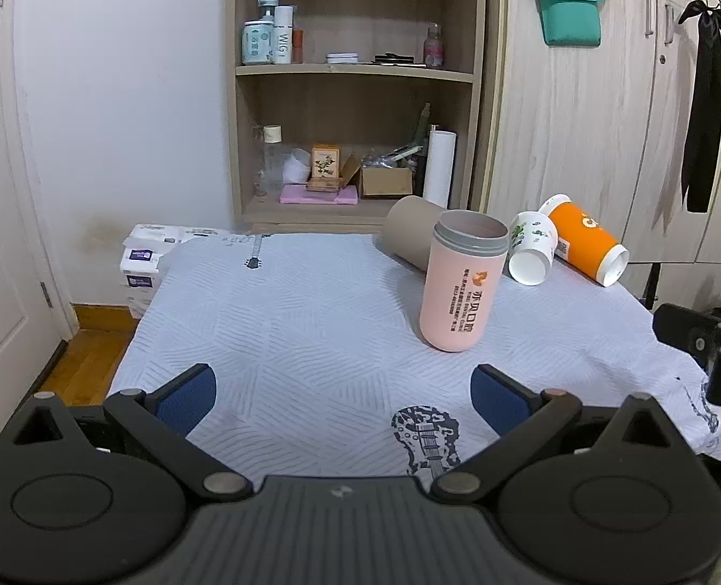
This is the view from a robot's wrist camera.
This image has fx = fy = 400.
**Question:** How far from the camera would you say the spot at [630, 95] is, in cm? Tell me briefly.
**Answer:** Maybe 62.4cm.

**Question:** From where the camera is, is the spot at [542, 376] the more distant one compared to the spot at [599, 140]? True or false?
**Answer:** false

**Question:** closer one? the spot at [450, 39] / the spot at [612, 386]
Tell me briefly.
**Answer:** The spot at [612, 386] is nearer the lens.

**Question:** Is the spot at [472, 281] more remote from the camera than the spot at [114, 342]? True or false?
**Answer:** false

**Question:** If you stretched a string from the spot at [114, 342] straight to the spot at [542, 376], how long would it be, in cm? Tell me briefly.
**Answer:** Straight line: 152.6cm.

**Question:** how far apart the spot at [599, 140] and the spot at [472, 281]
Measure in cm. Tell me briefly.
**Answer:** Estimated: 64.3cm.

